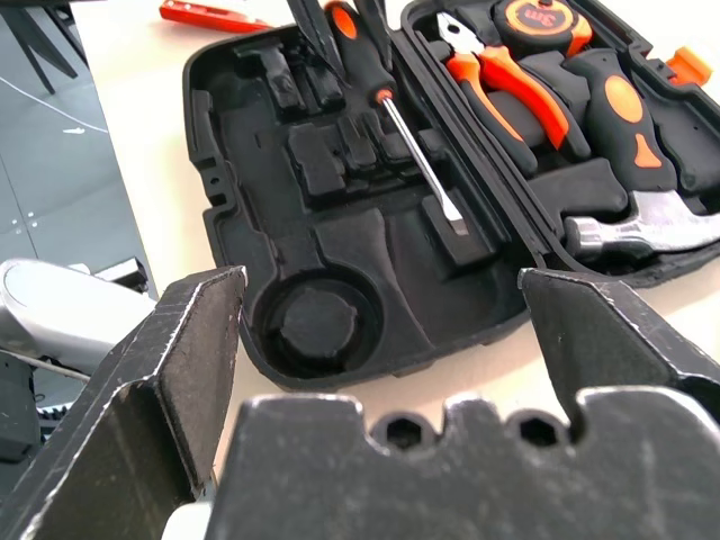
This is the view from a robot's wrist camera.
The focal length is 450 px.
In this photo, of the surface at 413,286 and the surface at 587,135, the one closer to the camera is the surface at 413,286.
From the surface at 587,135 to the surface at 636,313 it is 22.7 centimeters.
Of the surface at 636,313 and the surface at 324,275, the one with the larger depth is the surface at 324,275.
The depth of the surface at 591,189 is 23.1 centimeters.
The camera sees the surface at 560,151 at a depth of 25.4 centimeters.
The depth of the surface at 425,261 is 22.7 centimeters.
